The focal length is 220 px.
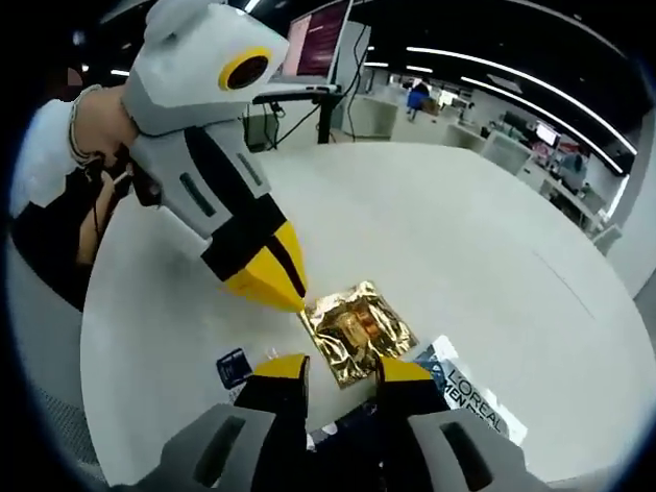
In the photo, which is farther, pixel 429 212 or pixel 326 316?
pixel 429 212

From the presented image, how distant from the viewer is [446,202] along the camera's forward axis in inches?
11.96

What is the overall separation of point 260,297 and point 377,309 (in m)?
0.09

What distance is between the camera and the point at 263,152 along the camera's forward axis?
1.299 ft

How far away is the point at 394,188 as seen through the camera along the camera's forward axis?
1.033ft

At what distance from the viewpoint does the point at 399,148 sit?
514 mm

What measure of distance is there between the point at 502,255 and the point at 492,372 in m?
0.17

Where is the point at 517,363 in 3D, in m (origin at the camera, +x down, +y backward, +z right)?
(0.097, -0.113, 0.158)

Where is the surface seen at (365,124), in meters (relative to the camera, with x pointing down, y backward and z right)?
(-1.996, -3.189, 0.582)

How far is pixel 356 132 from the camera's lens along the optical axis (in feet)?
10.77

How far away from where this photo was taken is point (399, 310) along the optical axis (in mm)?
156

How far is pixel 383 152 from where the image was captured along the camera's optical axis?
0.46 meters

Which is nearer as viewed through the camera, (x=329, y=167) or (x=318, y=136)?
(x=329, y=167)

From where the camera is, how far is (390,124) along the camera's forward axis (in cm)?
283.9

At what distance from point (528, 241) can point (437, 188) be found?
7.54 inches

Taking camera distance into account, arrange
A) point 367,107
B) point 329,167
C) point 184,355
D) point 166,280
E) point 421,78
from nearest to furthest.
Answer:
point 184,355, point 166,280, point 329,167, point 367,107, point 421,78

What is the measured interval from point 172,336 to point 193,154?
0.402 feet

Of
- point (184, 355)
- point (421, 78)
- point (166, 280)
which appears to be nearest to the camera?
point (184, 355)

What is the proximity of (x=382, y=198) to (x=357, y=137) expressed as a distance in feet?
11.47

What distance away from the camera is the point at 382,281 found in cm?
17.6

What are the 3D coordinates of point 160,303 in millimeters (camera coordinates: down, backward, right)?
(45, -138, -139)

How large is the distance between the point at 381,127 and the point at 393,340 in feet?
11.88

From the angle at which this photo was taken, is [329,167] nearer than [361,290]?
No
